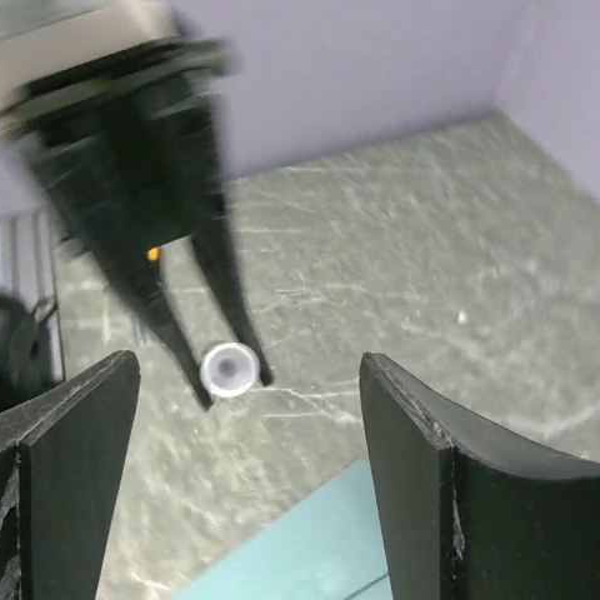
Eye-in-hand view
- Estimate how far from the lens the small white cap is.
- 7.9 inches.
- I'm curious how wide the small white cap is.
- 0.8 inches.
